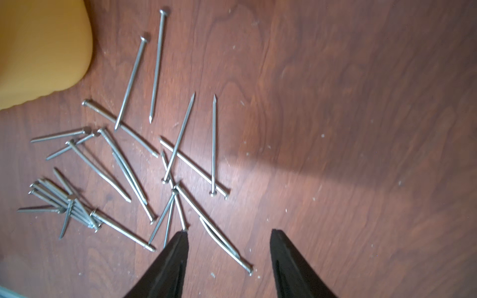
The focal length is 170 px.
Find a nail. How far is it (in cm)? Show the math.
Position in the image: (143, 39)
Edge pixels: (118, 127), (144, 37)
Apparent size = √((144 - 118)² + (127 - 37)²) = 94 px
Physical size ≈ 6.9 cm
Depth = focal length × physical size / apparent size = 170 × 6.9 / 94 = 12.5 cm
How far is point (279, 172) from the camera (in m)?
0.131
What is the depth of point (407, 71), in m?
0.102
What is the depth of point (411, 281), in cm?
13.9
